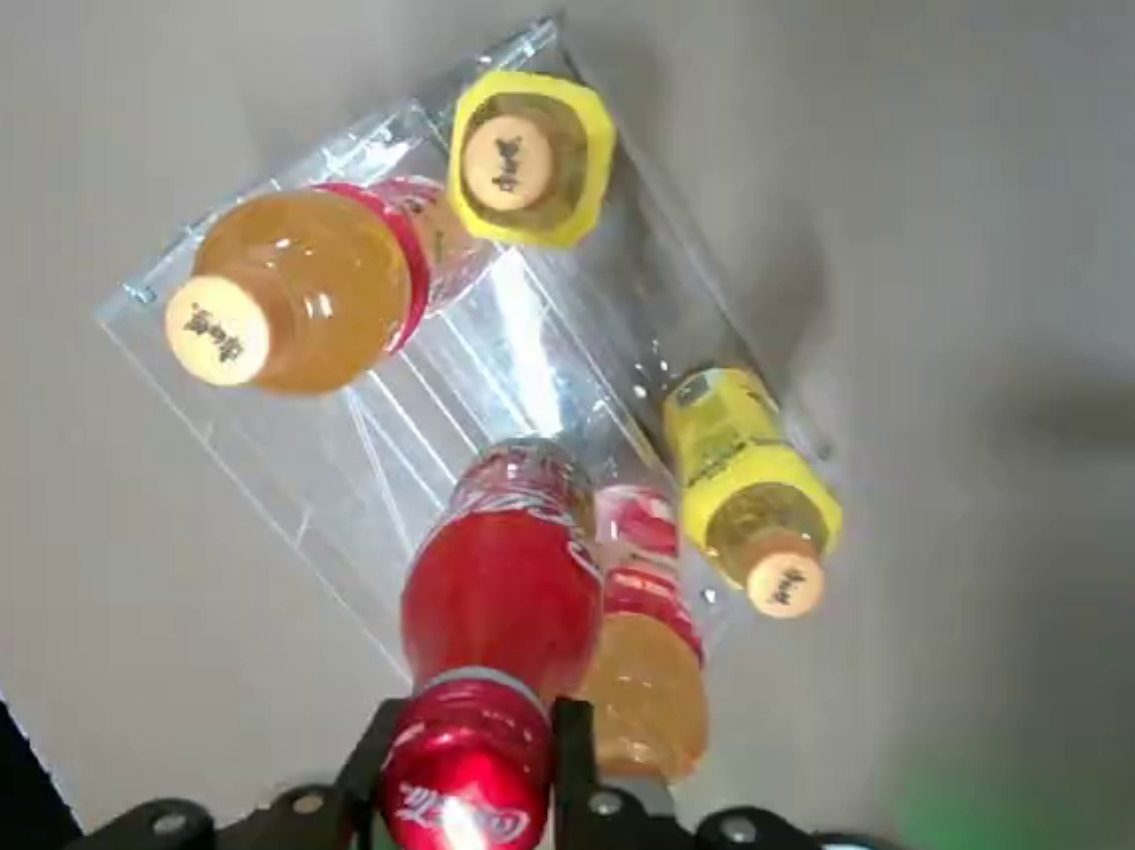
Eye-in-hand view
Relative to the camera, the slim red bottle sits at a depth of 16.7 cm.
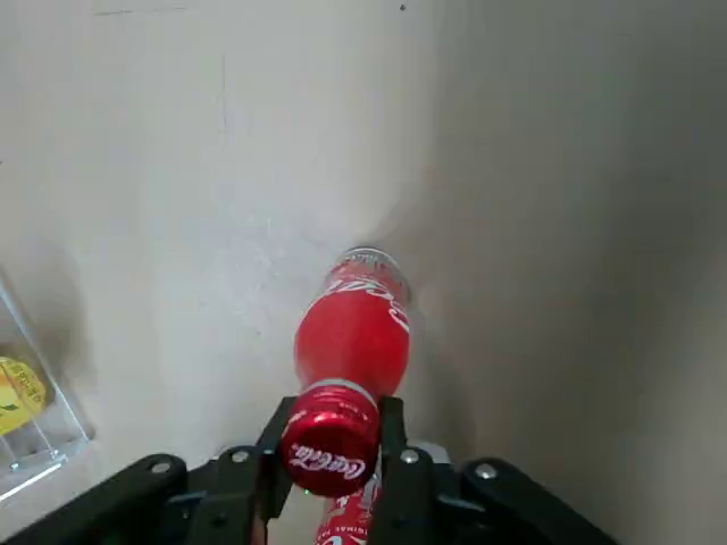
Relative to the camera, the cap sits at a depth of 12.0 cm.
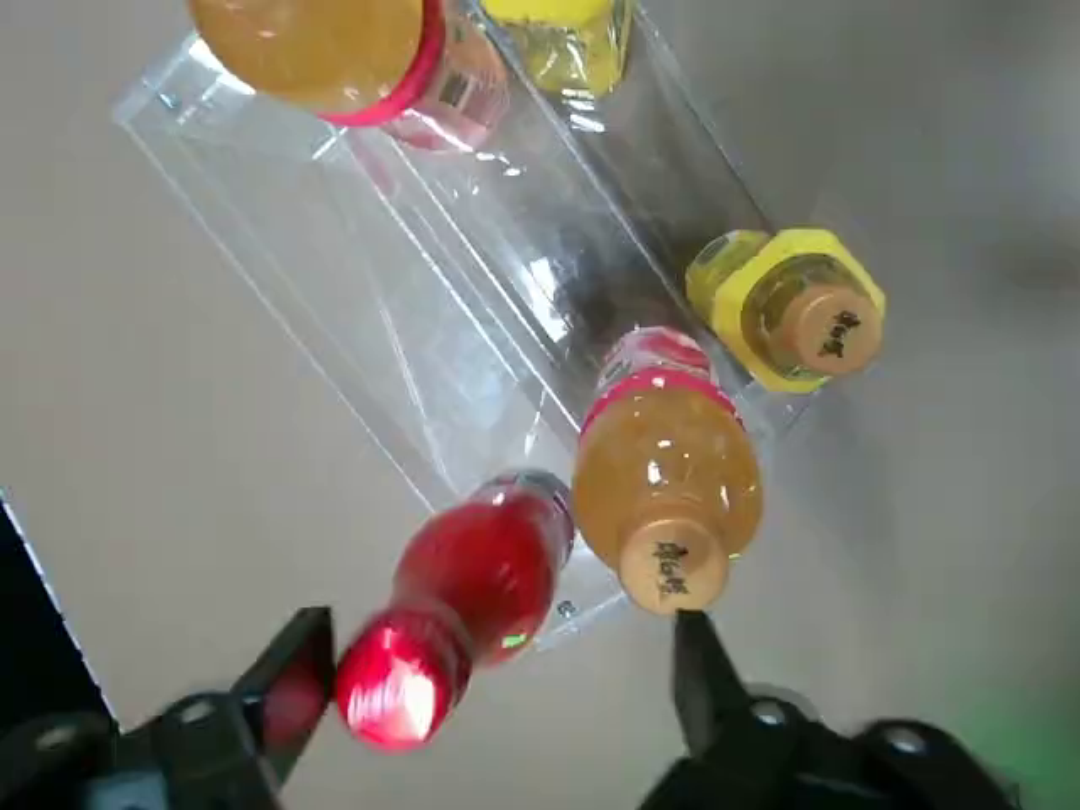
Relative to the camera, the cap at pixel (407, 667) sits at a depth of 12.6 cm.
